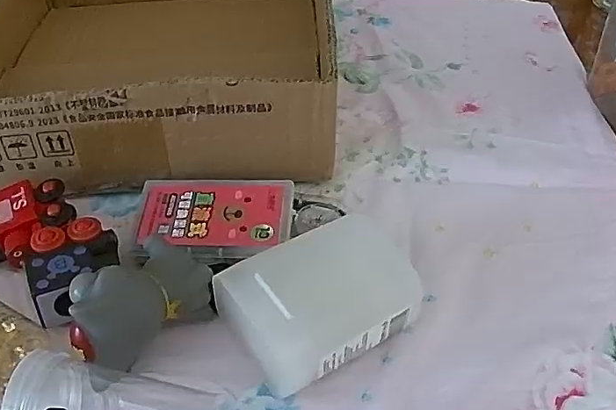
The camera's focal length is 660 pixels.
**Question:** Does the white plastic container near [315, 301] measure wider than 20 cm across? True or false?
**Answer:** false

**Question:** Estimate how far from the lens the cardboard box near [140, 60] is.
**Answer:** 47 cm

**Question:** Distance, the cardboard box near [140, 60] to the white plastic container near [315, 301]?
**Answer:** 28 cm

